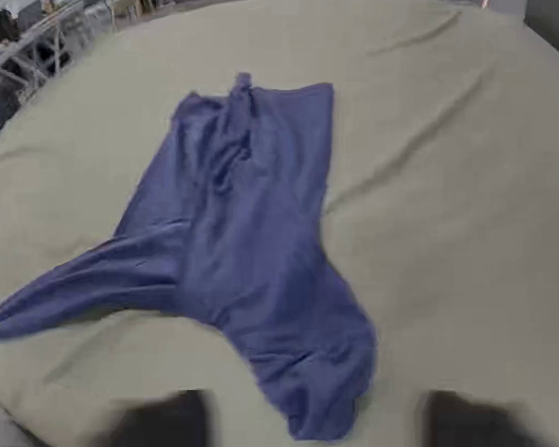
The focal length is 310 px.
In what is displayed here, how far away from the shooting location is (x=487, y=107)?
1.378 ft

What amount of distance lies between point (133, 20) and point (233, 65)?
15.904 ft

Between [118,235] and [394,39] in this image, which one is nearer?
[118,235]

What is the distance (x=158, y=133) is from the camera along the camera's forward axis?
0.506 metres

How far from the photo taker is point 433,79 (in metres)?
0.487

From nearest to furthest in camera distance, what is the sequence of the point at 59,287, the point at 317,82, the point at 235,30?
the point at 59,287, the point at 317,82, the point at 235,30

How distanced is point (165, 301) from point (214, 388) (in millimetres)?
106

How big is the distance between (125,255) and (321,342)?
24.6 centimetres

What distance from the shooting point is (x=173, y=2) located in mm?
3806

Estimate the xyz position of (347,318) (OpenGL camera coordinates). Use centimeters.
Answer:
(6.1, -8.5, -26.2)

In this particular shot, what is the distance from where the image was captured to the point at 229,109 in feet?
1.573

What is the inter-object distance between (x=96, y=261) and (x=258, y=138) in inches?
10.54

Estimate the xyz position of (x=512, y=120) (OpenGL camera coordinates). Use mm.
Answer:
(378, 185, -396)

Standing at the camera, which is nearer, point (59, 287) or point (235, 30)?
point (59, 287)

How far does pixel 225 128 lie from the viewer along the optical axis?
45.5 cm

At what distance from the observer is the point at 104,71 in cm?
83.9

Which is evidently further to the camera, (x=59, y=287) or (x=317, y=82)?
(x=317, y=82)

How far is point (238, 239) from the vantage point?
0.336 metres

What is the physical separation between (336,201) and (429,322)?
168mm

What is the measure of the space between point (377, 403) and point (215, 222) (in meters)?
0.255

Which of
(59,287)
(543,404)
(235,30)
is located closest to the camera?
(543,404)

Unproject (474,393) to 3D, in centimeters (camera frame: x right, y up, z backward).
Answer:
(16.5, -14.4, -19.9)

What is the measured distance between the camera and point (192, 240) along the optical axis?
34.4 centimetres
